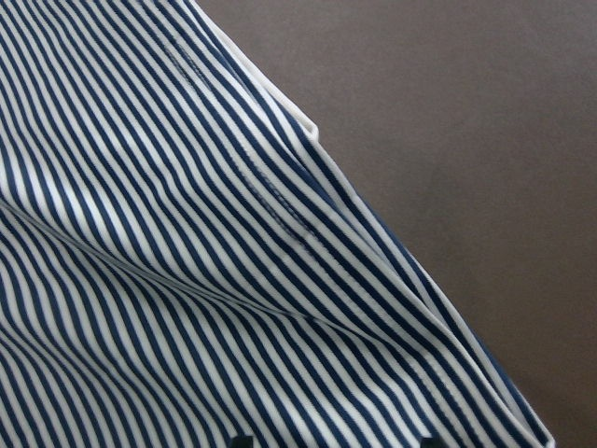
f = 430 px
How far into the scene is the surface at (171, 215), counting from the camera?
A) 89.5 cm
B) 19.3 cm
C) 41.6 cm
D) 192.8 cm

B) 19.3 cm

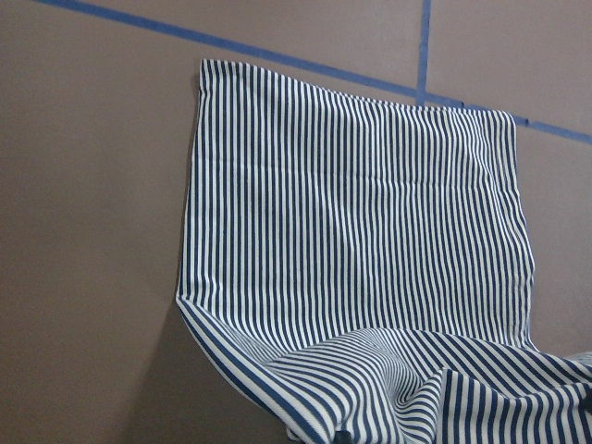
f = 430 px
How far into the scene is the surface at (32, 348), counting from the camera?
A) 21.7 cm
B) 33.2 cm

B) 33.2 cm

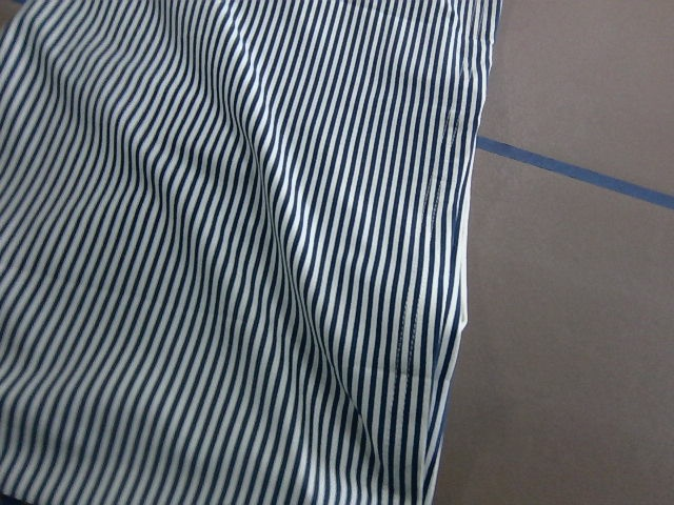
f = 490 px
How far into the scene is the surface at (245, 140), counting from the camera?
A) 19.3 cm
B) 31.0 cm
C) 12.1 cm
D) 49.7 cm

B) 31.0 cm

